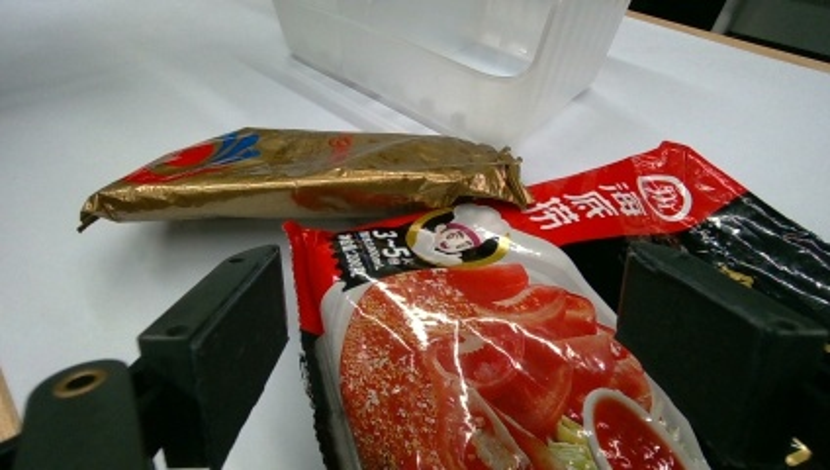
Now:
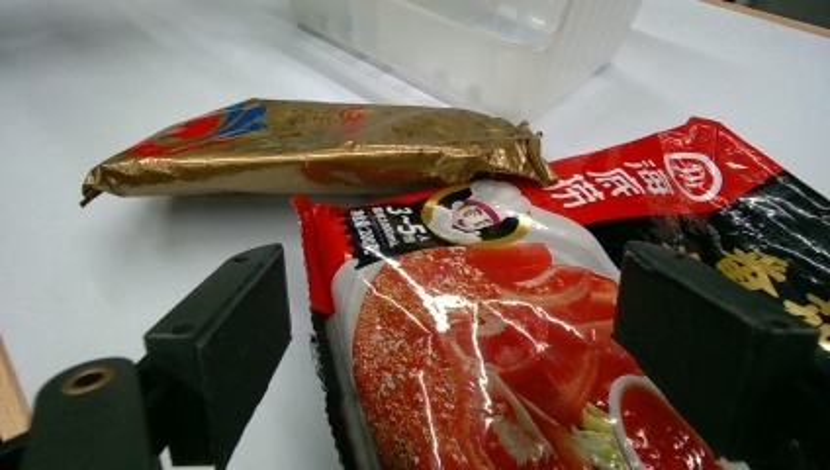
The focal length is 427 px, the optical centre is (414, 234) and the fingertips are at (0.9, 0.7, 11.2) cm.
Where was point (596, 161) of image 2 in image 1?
[572, 185]
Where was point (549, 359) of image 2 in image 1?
[525, 374]
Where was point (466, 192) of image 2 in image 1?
[449, 216]
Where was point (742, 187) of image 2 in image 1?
[710, 207]
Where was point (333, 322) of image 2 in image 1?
[322, 341]
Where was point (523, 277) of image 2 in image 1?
[501, 296]
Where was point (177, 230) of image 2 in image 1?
[172, 253]
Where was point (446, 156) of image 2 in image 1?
[428, 181]
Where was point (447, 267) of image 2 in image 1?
[429, 288]
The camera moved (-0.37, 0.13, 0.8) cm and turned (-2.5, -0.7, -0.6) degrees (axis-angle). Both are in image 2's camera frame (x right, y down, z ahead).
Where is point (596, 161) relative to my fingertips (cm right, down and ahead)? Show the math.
Match in image 1: (572, 185)
Lens distortion: small
Without the rotation = (572, 185) rotated by (2.5, 0.7, 0.6) degrees = (580, 167)
Disparity in x = 580 - 596 = -16 px
Pixels from centre = 580 - 414 = 166 px
Depth = (focal length × move right - pixels from centre × move ahead) / disparity = (427 × (-0.37) - 166 × 0.8) / (-16) = (-157.99 - 132.8) / (-16) = -290.79 / (-16) = 18.2 cm
Right of the camera = (x - centre x) × depth / focal length = (596 - 414) × 18.2 / 427 = 7.8 cm
Down from the camera = (y - centre y) × depth / focal length = (161 - 234) × 18.2 / 427 = -3.1 cm
Offset = (right, down, depth) - fingertips = (7.8, -3.1, 18.2) - (0.9, 0.7, 11.2) = (6.9, -3.8, 7.0) cm
Between the fingers? no
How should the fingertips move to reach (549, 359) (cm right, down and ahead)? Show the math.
Match in image 1: (525, 374)
Lens distortion: small
Without the rotation = (525, 374) rotated by (2.5, 0.7, 0.6) degrees = (528, 355)
Disparity in x = 528 - 549 = -21 px
Pixels from centre = 528 - 414 = 114 px
Depth = (focal length × move right - pixels from centre × move ahead) / disparity = (427 × (-0.37) - 114 × 0.8) / (-21) = (-157.99 - 91.2) / (-21) = -249.19 / (-21) = 11.9 cm
Right of the camera = (x - centre x) × depth / focal length = (549 - 414) × 11.9 / 427 = 3.8 cm
Down from the camera = (y - centre y) × depth / focal length = (359 - 234) × 11.9 / 427 = 3.5 cm
Offset = (right, down, depth) - fingertips = (3.8, 3.5, 11.9) - (0.9, 0.7, 11.2) = (2.9, 2.8, 0.7) cm
Between the fingers? no
